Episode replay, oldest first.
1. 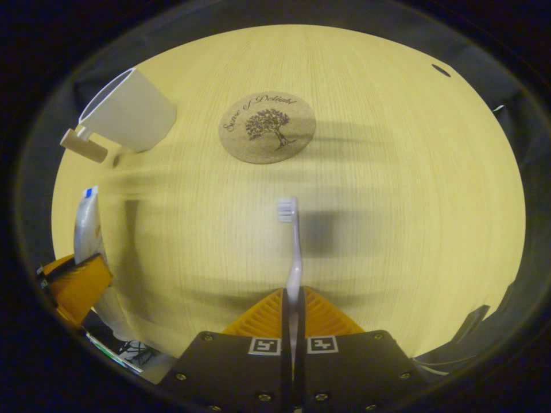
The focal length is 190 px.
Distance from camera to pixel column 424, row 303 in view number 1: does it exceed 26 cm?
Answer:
no
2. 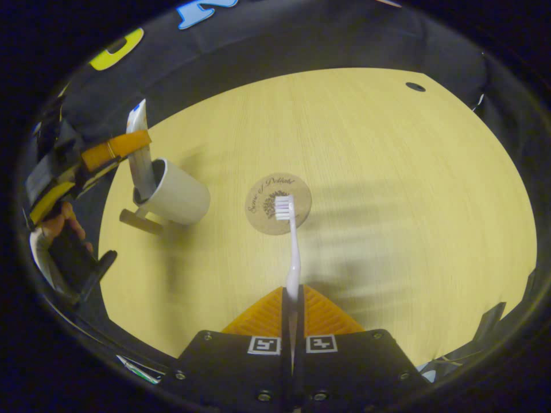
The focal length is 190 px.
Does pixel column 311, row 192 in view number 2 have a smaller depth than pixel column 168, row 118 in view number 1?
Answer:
no
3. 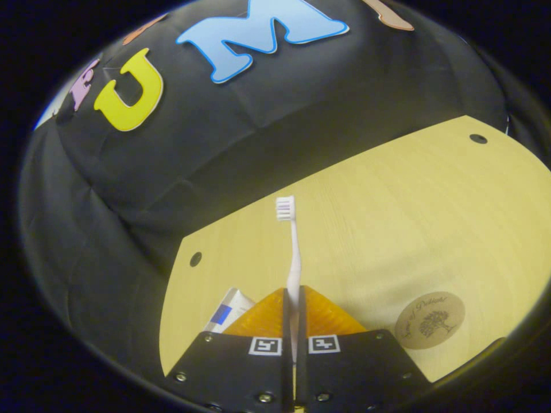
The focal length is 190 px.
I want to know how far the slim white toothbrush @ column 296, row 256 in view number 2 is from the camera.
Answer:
~14.8 cm
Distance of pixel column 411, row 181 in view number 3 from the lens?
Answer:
~30.8 cm
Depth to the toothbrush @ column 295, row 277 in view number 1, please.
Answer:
~13.9 cm
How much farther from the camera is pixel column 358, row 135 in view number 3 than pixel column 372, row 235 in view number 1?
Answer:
29.3 cm
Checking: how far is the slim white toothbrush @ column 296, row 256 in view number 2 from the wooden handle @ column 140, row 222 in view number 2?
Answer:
~26.3 cm
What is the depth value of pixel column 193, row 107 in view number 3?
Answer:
~36.9 cm
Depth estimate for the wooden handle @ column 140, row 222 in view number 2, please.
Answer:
~24.7 cm
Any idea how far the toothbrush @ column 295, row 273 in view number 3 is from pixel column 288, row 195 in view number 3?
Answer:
~38.7 cm
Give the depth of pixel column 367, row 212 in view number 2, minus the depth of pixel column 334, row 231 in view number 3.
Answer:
-12.3 cm
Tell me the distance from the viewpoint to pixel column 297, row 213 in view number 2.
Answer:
~24.0 cm
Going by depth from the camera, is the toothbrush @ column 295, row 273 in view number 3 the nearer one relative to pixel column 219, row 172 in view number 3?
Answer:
yes
